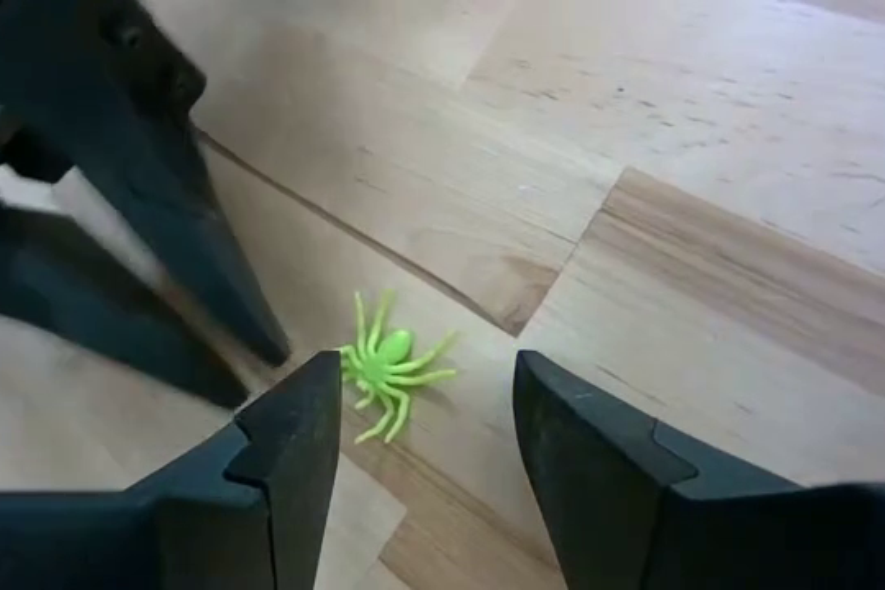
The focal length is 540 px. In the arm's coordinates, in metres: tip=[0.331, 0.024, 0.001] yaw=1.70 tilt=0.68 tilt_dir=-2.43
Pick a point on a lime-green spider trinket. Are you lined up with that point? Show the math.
Lime-green spider trinket: pixel (389, 369)
Where the gripper would land if lowered vertically: (456, 385)
Gap right in the picture ≈ -0.016 m
Gap up in the picture ≈ 0.003 m
Picture right, in the arm's axes = (cos(yaw), sin(yaw)) = (cos(1.70), sin(1.70)) = (-0.129, 0.992)
Picture up, in the arm's axes = (-sin(yaw), cos(yaw)) = (-0.992, -0.129)
Move = gap right × picture right + gap up × picture up = -0.016 × (-0.129, 0.992) + 0.003 × (-0.992, -0.129) = (-0.001, -0.016) m
New position = tip + move = (0.331, 0.024) + (-0.001, -0.016) = (0.330, 0.008) m
Distance to move = √((-0.001)² + (-0.016)²) = 0.016 m
Lined up (within 0.02 m)? 0.016 < 0.02, so yes
